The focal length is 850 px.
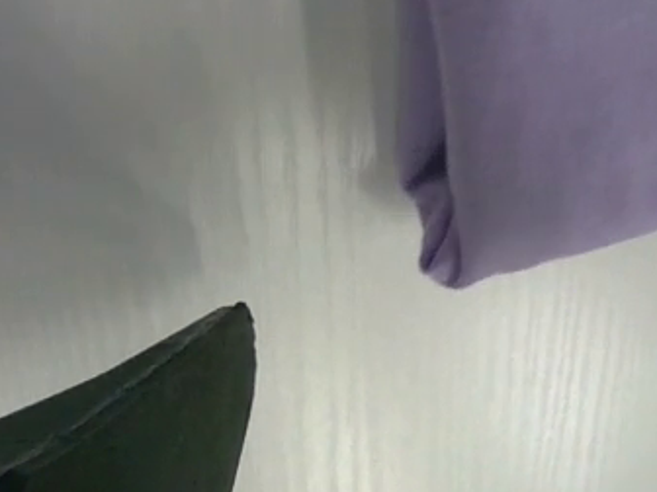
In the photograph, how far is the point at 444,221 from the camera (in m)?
0.159

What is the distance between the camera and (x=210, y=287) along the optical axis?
0.170m

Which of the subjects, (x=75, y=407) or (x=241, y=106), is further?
(x=241, y=106)

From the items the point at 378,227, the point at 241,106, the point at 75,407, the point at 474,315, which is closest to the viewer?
the point at 75,407

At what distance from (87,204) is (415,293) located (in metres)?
0.070

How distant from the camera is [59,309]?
0.534 ft

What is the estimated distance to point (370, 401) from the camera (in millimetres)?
200

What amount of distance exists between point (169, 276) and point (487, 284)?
70 mm

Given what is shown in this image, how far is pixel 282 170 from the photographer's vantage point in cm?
16.2

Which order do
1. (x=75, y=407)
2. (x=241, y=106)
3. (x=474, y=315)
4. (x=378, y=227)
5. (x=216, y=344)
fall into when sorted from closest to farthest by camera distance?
(x=75, y=407) → (x=216, y=344) → (x=241, y=106) → (x=378, y=227) → (x=474, y=315)

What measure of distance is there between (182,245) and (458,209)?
5.0 centimetres

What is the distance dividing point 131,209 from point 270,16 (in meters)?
0.041

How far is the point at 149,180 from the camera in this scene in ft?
0.508

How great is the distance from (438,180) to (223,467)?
65 millimetres

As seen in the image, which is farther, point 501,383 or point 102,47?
point 501,383

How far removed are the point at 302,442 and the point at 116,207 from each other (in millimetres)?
73

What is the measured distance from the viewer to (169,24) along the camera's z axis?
5.59 inches

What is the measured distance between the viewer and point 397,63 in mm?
157

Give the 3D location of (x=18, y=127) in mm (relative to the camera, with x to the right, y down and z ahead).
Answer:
(-47, -19, 144)

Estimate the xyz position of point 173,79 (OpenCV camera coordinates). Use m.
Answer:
(-0.025, -0.028, 0.147)

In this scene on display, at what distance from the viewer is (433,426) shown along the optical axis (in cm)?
21.1

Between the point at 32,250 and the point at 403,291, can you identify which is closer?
the point at 32,250

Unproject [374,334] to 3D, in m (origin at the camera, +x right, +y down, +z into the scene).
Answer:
(0.011, 0.020, 0.189)
